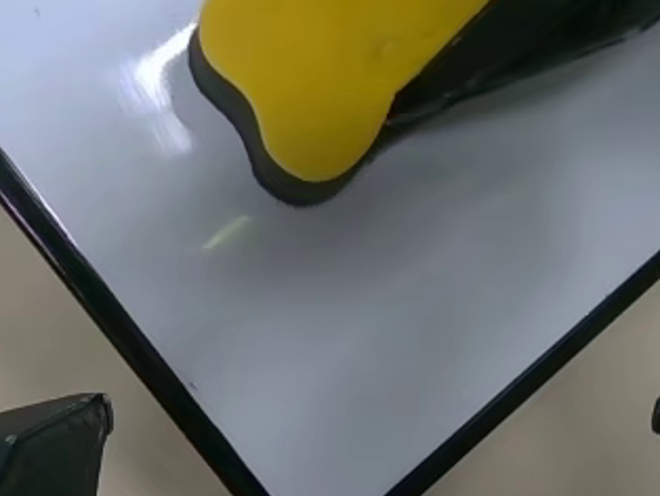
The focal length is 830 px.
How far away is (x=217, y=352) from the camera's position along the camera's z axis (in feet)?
0.453

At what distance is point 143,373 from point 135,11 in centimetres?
6.0

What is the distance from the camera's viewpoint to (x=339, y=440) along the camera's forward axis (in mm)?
142

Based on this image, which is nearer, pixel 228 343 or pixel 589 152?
pixel 228 343

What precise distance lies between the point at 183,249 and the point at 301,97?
0.108ft

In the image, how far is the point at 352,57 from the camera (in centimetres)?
12.9

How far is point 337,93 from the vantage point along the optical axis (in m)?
0.127

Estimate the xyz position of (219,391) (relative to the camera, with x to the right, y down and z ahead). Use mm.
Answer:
(-18, 24, 137)

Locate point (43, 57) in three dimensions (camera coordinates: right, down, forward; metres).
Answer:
(-0.046, -0.030, 0.138)

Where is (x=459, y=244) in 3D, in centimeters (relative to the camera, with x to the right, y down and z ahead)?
(2.3, 0.0, 15.3)

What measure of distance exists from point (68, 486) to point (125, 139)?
0.069m

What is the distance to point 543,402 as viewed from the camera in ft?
0.503

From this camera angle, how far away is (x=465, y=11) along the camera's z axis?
5.31 inches

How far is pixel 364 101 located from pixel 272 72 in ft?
0.047

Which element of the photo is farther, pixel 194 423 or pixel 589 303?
pixel 589 303

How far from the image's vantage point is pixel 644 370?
0.156 meters

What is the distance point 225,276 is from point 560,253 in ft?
0.209

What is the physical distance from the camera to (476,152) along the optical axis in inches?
6.17

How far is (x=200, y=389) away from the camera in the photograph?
13.6 centimetres
